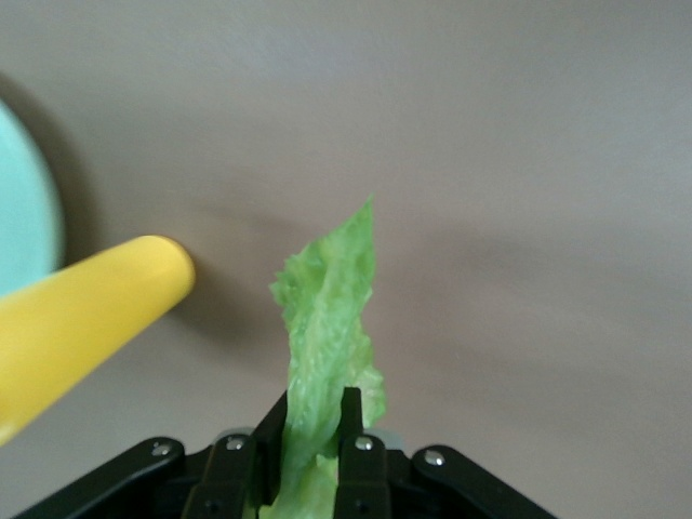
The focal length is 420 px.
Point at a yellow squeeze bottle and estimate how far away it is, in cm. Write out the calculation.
Position in the image: (68, 321)
Edge pixels: (39, 282), (102, 360)
Apparent size = sqrt((102 - 39)**2 + (360 - 282)**2) = 100 px
True size ~ 4.3 cm
Depth = focal length * true size / apparent size = 420 * 4.3 / 100 = 18.1 cm
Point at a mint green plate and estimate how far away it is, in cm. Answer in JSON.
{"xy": [29, 208], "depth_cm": 25.9}
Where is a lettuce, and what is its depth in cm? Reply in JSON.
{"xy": [322, 291], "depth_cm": 14.2}
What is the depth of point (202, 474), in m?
0.108
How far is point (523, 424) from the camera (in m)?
0.265
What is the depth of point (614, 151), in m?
0.211
